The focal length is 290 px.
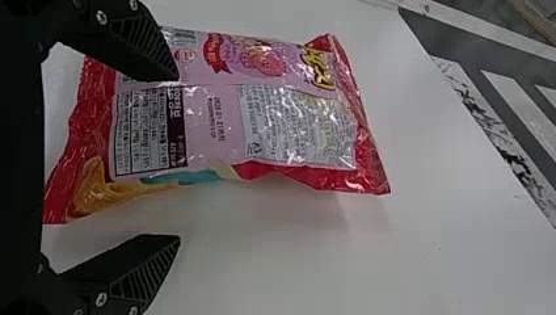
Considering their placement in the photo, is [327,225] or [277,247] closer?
[277,247]

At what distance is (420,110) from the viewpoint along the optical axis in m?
0.401

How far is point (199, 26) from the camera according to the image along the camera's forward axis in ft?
1.082

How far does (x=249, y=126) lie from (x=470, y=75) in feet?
10.274

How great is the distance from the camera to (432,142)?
36.5cm

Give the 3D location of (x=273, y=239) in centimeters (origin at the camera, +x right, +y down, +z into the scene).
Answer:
(-0.7, 6.2, 21.1)

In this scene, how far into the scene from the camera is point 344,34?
45.1cm

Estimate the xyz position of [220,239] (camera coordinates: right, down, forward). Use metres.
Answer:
(-0.042, 0.058, 0.197)

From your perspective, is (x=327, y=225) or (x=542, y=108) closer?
(x=327, y=225)

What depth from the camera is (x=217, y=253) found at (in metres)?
0.190

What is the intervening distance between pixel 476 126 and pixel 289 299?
41.1cm

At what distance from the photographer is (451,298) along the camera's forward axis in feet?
0.784

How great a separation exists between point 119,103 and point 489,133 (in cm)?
257.3

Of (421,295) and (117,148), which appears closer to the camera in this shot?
(117,148)

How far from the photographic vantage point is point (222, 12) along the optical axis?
0.361 metres

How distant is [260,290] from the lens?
7.35 inches

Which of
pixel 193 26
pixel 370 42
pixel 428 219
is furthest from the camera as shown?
pixel 370 42

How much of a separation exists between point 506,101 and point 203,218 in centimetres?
326.9

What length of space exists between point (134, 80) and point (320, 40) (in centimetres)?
18.8

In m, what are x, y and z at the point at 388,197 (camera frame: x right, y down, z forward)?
(0.105, 0.041, 0.281)

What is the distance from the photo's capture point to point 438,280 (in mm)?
245

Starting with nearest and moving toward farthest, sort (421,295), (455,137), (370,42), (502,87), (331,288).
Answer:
(331,288)
(421,295)
(455,137)
(370,42)
(502,87)

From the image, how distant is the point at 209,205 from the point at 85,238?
0.249ft
